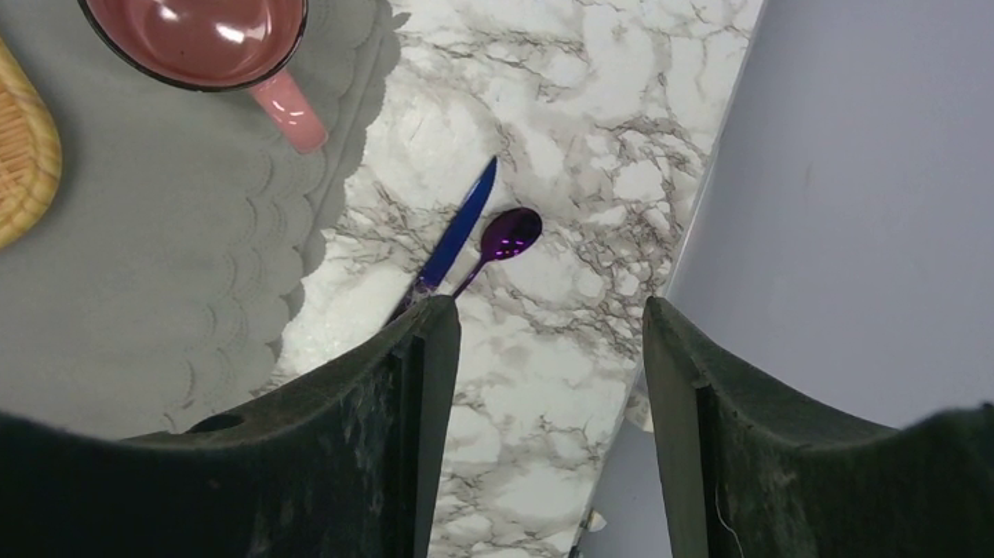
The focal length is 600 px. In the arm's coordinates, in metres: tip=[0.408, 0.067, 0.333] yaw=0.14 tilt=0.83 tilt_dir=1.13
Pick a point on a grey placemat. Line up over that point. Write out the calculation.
Grey placemat: pixel (142, 295)
Spot straight below the gripper: (333, 181)
Offset right in the picture ~ -0.119 m
Offset up in the picture ~ -0.061 m
Picture right, in the arm's axes = (cos(yaw), sin(yaw)) = (cos(0.14), sin(0.14)) = (0.990, 0.140)
Picture up, in the arm's axes = (-sin(yaw), cos(yaw)) = (-0.140, 0.990)
Move = offset right * picture right + offset up * picture up = -0.119 * (0.990, 0.140) + (-0.061) * (-0.140, 0.990) = (-0.109, -0.077) m
Goal = tip + move = (0.408, 0.067) + (-0.109, -0.077) = (0.299, -0.010) m
Distance to move = sqrt((-0.109)**2 + (-0.077)**2) = 0.133 m
Already lined up (within 0.02 m)? 0.133 >= 0.02, so no
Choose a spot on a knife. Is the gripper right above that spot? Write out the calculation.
Knife: pixel (426, 281)
Spot straight below the gripper: (333, 181)
Offset right in the picture ~ 0.061 m
Offset up in the picture ~ -0.082 m
Picture right, in the arm's axes = (cos(yaw), sin(yaw)) = (cos(0.14), sin(0.14)) = (0.990, 0.140)
Picture up, in the arm's axes = (-sin(yaw), cos(yaw)) = (-0.140, 0.990)
Move = offset right * picture right + offset up * picture up = 0.061 * (0.990, 0.140) + (-0.082) * (-0.140, 0.990) = (0.072, -0.073) m
Goal = tip + move = (0.408, 0.067) + (0.072, -0.073) = (0.480, -0.006) m
Distance to move = sqrt(0.072**2 + (-0.073)**2) = 0.103 m
Lined up (within 0.02 m)? 0.103 >= 0.02, so no
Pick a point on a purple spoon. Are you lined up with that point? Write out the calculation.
Purple spoon: pixel (512, 233)
Spot straight below the gripper: (333, 181)
Offset right in the picture ~ 0.125 m
Offset up in the picture ~ -0.049 m
Picture right, in the arm's axes = (cos(yaw), sin(yaw)) = (cos(0.14), sin(0.14)) = (0.990, 0.140)
Picture up, in the arm's axes = (-sin(yaw), cos(yaw)) = (-0.140, 0.990)
Move = offset right * picture right + offset up * picture up = 0.125 * (0.990, 0.140) + (-0.049) * (-0.140, 0.990) = (0.131, -0.031) m
Goal = tip + move = (0.408, 0.067) + (0.131, -0.031) = (0.539, 0.036) m
Distance to move = sqrt(0.131**2 + (-0.031)**2) = 0.135 m
Lined up (within 0.02 m)? 0.135 >= 0.02, so no
